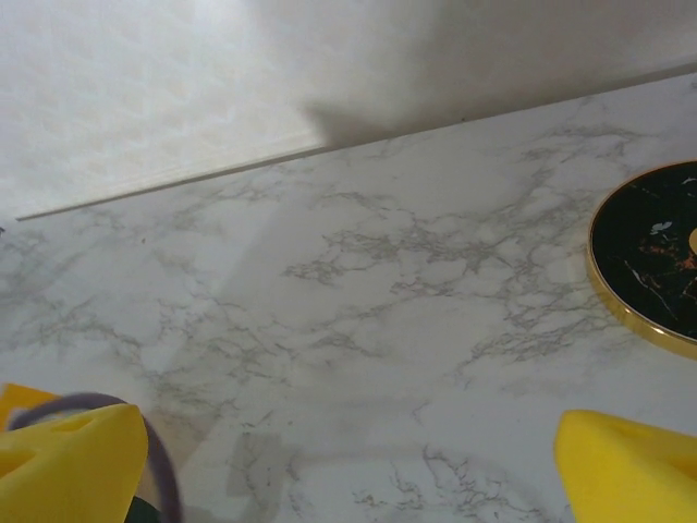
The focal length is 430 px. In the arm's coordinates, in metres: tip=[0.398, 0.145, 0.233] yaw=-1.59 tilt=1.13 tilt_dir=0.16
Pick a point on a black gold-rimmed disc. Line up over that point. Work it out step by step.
Black gold-rimmed disc: pixel (652, 256)
Spot straight below the gripper: below the image
Error right in the image ~ 0.147 m
Error up in the image ~ 0.157 m
Image right, in the arm's axes = (cos(yaw), sin(yaw)) = (cos(-1.59), sin(-1.59)) = (-0.019, -1.000)
Image up, in the arm's axes = (-sin(yaw), cos(yaw)) = (1.000, -0.019)
Move = error right * image right + error up * image up = 0.147 * (-0.019, -1.000) + 0.157 * (1.000, -0.019) = (0.154, -0.150) m
Goal = tip + move = (0.398, 0.145) + (0.154, -0.150) = (0.552, -0.005) m
Distance to move = sqrt(0.154**2 + (-0.150)**2) = 0.215 m
Lined up before moving (within 0.02 m)? 0.215 >= 0.02, so no
